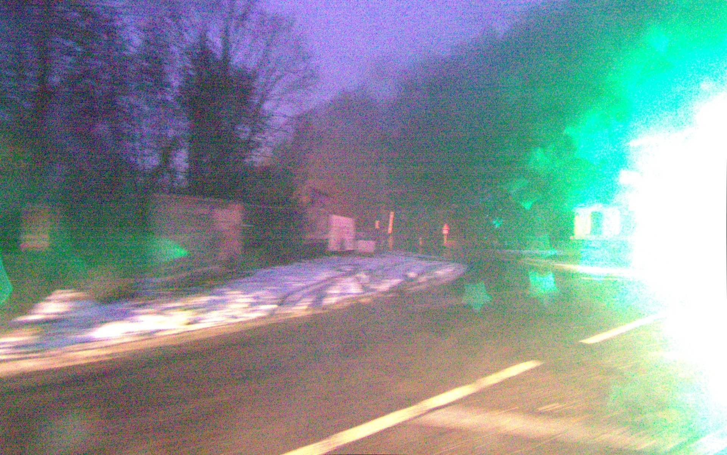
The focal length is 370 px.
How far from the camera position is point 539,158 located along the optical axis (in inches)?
2022

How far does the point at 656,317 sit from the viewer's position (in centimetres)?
649

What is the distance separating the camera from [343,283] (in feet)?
29.2

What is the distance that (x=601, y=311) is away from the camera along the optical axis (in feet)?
23.2

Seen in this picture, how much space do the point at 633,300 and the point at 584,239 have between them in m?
24.9

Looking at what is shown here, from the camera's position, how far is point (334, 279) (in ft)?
30.7

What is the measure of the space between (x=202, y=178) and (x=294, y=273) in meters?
14.0

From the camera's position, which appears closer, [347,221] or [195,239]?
[195,239]

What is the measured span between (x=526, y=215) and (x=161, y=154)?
43510mm

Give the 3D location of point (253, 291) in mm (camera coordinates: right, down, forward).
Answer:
(-2162, 1123, 7155)

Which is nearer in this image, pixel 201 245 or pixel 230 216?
pixel 201 245

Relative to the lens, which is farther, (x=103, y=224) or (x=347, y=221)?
(x=347, y=221)

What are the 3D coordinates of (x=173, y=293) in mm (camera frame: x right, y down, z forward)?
(-3451, 1083, 6670)

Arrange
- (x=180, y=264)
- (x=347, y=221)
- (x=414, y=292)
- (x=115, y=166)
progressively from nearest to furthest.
(x=180, y=264) < (x=414, y=292) < (x=115, y=166) < (x=347, y=221)

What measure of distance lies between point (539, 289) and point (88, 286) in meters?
9.95

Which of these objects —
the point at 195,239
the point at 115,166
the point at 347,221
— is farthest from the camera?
the point at 347,221

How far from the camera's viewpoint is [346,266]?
11829 millimetres

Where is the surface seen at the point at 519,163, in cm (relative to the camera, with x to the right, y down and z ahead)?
(2037, -855, 4951)

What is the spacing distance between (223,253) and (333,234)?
839cm

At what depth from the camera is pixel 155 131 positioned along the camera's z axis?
44.8 ft

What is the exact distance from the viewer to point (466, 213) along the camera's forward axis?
51.5m

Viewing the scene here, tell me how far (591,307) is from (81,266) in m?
10.2

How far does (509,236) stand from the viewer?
149ft
